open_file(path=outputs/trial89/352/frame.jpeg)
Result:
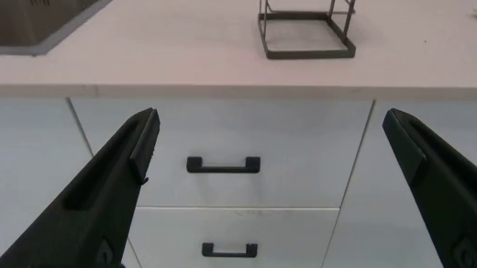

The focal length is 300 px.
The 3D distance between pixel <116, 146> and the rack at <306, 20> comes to 42.0 cm.
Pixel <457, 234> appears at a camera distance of 8.1 cm.
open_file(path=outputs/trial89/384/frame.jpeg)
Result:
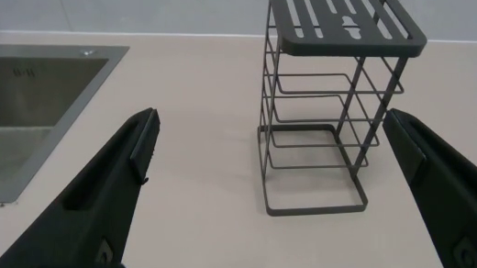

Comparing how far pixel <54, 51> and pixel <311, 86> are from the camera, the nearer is pixel <311, 86>.
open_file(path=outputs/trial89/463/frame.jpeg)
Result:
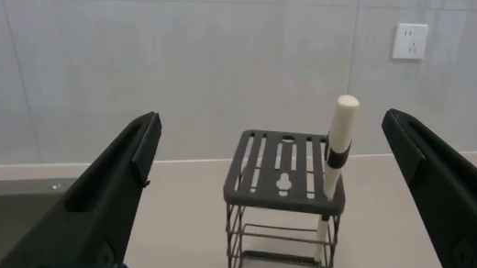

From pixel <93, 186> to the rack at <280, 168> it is 22.3 cm.
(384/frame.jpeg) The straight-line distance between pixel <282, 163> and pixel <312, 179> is 4.5 cm.
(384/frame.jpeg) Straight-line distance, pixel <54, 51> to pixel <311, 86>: 52.8 cm.
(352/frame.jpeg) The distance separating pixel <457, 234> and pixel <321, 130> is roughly 30.1 cm.
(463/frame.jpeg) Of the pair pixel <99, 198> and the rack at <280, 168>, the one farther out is the rack at <280, 168>.
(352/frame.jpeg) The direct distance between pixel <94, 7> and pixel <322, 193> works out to 49.7 cm.
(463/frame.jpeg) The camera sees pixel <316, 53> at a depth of 70.6 cm.
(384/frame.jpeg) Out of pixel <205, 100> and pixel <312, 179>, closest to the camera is pixel <312, 179>.
